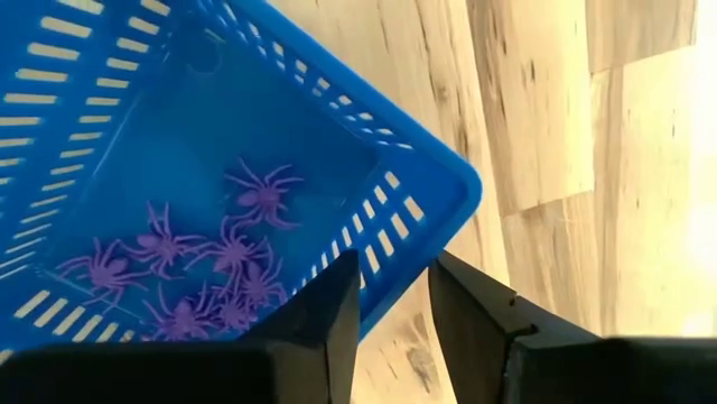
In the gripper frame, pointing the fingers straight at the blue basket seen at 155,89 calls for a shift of 0.09 m left and 0.05 m up.
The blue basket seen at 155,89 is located 0.11 m from the end effector's fingertips.
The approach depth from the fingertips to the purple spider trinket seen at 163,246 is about 0.04 m.
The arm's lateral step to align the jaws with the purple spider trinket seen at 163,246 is 0.10 m left.
